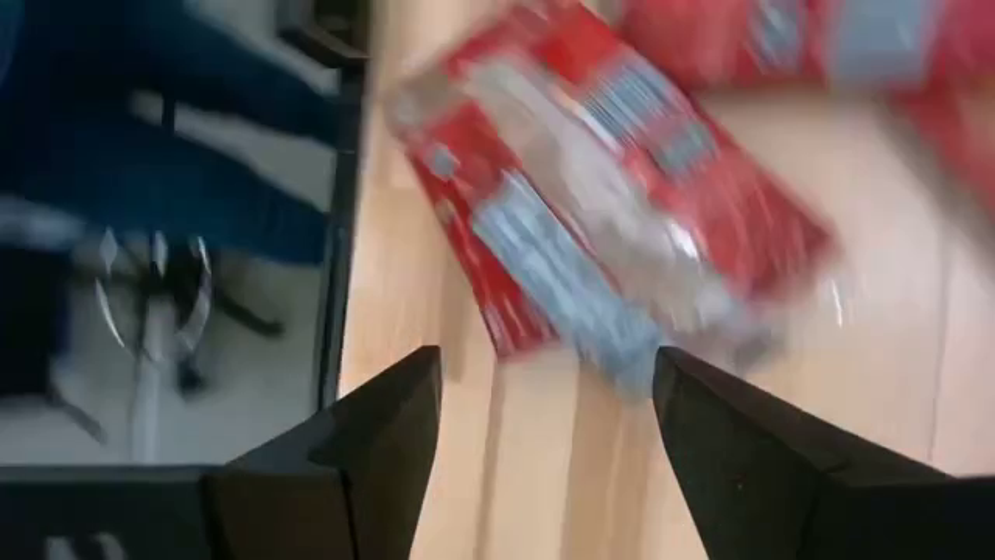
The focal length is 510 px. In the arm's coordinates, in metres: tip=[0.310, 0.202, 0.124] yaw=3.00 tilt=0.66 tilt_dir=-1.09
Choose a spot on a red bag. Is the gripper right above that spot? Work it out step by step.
Red bag: pixel (622, 193)
Spot straight below the gripper: (646, 365)
Gap right in the picture ≈ -0.007 m
Gap up in the picture ≈ 0.083 m
Picture right, in the arm's axes = (cos(yaw), sin(yaw)) = (cos(3.00), sin(3.00)) = (-0.990, 0.141)
Picture up, in the arm's axes = (-sin(yaw), cos(yaw)) = (-0.141, -0.990)
Move = gap right × picture right + gap up × picture up = -0.007 × (-0.990, 0.141) + 0.083 × (-0.141, -0.990) = (-0.005, -0.083) m
Goal = tip + move = (0.310, 0.202) + (-0.005, -0.083) = (0.305, 0.119) m
Length of the move = √((-0.005)² + (-0.083)²) = 0.083 m
Lined up (within 0.02 m)? 0.083 ≥ 0.02, so no
